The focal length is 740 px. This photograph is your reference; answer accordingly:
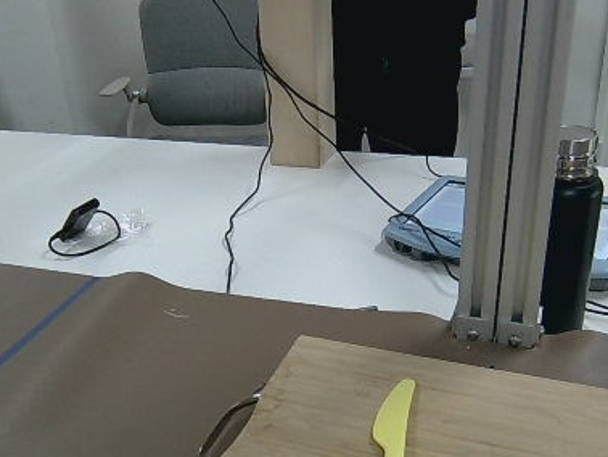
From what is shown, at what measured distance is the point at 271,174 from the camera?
129.1 cm

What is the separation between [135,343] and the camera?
25.16 inches

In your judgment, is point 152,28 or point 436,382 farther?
point 152,28

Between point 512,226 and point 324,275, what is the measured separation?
0.42m

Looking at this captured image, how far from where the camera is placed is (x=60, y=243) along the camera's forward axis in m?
1.08

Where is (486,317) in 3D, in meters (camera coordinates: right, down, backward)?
(0.146, 0.072, -0.595)

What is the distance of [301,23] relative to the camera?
123.5 cm

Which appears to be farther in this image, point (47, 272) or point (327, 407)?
point (47, 272)

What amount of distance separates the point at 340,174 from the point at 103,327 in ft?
2.22

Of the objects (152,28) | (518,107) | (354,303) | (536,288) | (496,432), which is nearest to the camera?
(496,432)

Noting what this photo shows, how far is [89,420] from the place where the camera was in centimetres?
54.6

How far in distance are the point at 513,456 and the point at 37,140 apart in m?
1.33

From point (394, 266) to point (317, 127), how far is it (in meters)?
0.40

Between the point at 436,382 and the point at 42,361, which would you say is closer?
the point at 436,382

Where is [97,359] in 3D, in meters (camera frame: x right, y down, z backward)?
(-0.175, 0.111, -0.619)

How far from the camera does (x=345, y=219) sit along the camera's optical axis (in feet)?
3.63

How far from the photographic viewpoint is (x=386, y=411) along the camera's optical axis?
1.675 ft

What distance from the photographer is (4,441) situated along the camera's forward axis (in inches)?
20.89

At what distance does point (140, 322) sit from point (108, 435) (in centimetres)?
15.3

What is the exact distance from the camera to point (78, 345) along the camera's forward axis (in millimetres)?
641

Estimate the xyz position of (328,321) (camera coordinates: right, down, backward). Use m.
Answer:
(0.022, 0.082, -0.653)

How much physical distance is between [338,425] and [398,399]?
0.05 m

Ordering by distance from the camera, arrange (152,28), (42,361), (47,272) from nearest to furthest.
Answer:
1. (42,361)
2. (47,272)
3. (152,28)
